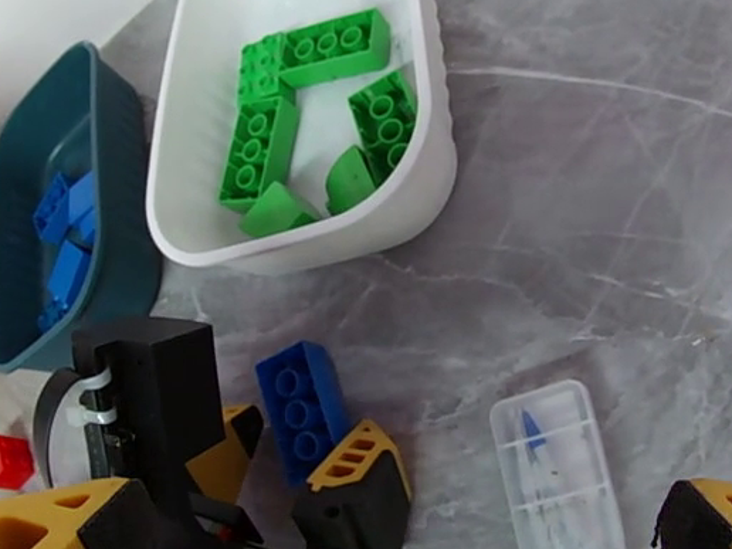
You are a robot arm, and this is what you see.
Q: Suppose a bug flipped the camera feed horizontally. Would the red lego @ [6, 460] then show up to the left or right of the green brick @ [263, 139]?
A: right
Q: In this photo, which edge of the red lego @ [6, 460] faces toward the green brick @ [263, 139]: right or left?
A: right
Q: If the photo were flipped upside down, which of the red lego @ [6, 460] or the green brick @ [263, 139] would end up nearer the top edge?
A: the red lego
